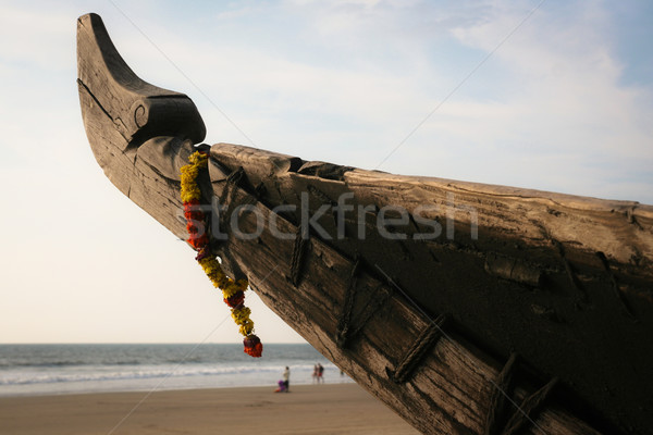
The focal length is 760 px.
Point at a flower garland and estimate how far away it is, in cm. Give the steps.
Position in the image: (208, 258)
Edges: (182, 169), (254, 356)
Size in the image = sqrt((254 - 182)**2 + (356 - 169)**2) = 200 px
Actual size ~ 48.0 cm
Depth = focal length * actual size / size in the image = 760 * 48.0 / 200 = 182.4 cm
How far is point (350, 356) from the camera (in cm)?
152.9
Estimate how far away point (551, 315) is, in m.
1.296
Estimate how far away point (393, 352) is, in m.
1.467
